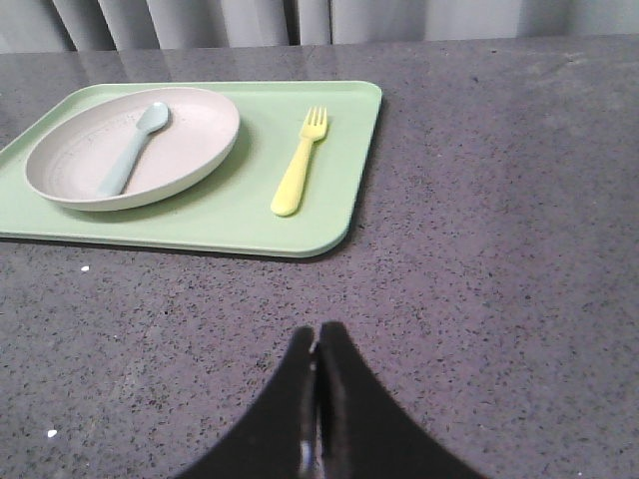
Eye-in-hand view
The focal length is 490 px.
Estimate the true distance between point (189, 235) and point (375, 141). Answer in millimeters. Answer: Just about 195 millimeters.
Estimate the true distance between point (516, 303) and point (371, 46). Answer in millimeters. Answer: Just about 436 millimeters.
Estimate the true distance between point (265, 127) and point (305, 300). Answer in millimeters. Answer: Just about 239 millimeters.
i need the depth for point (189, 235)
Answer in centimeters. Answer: About 38.7 centimeters.
